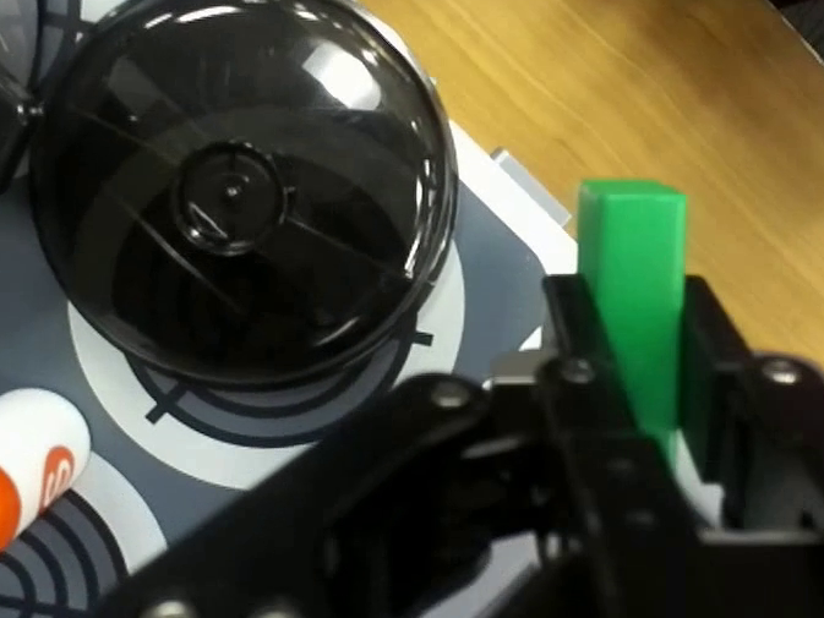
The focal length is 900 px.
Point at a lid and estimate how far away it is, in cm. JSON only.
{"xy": [244, 182], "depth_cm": 23.7}
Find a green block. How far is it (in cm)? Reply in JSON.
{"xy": [631, 209], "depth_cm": 16.8}
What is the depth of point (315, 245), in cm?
25.5
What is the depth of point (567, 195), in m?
0.793
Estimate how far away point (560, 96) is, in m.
0.780
